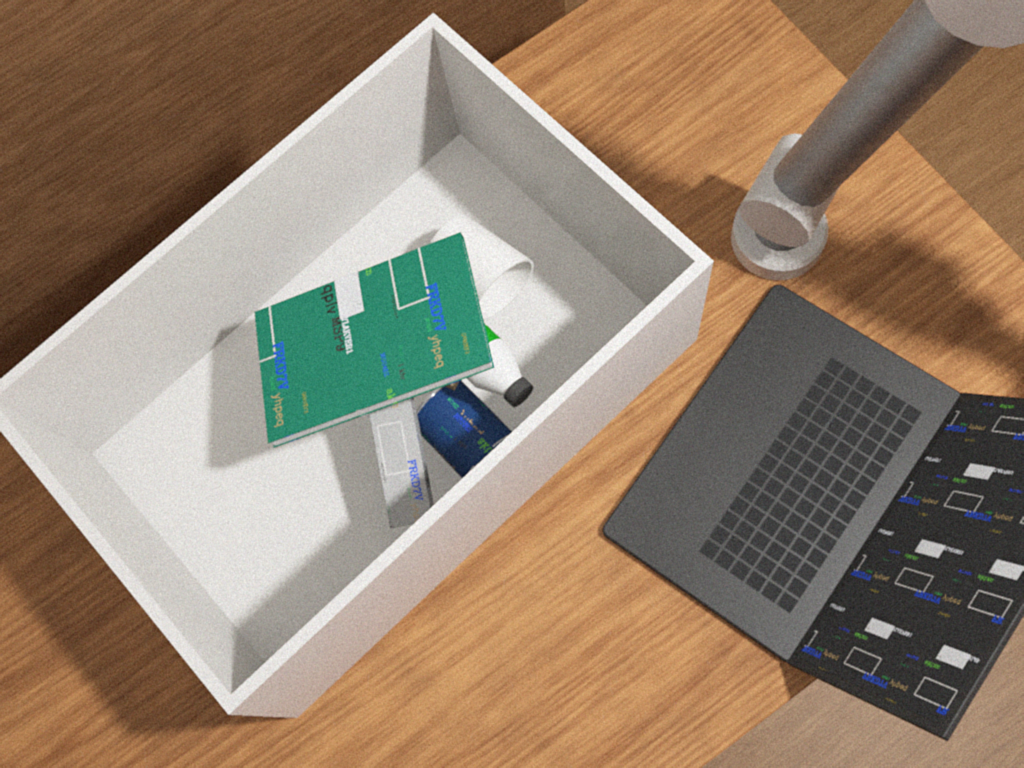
[request] i need the depth for the book at (371,340)
Use mm. Format: JSON
[reply] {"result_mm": 1127}
[request] Please determine how far apart the spot at pixel (352,565) and the spot at pixel (81,503) are. Use mm. Format: JSON
[reply] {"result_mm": 296}
[request] Tell me the distance from the viewpoint to the spot at pixel (785,587). Use mm. Format: JSON
[reply] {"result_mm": 1158}
[request] How far from the camera would you say the can at (460,427) is? Use mm. Format: JSON
[reply] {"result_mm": 1173}
[request] Is the separation between the cup at (490,264) and the camera under 1800 millimetres? Format: JSON
[reply] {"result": true}
[request] how far away is the laptop at (842,513) from the camera in this shot
Use mm. Format: JSON
[reply] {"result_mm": 1175}
[request] distance from the cup at (490,264) to the can at (460,427)? Use mm. Format: JSON
[reply] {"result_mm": 183}
[request] Which one is less deep in the scene, the spot at pixel (81,503) or the spot at pixel (447,73)? Format: JSON
[reply] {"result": "spot at pixel (81,503)"}
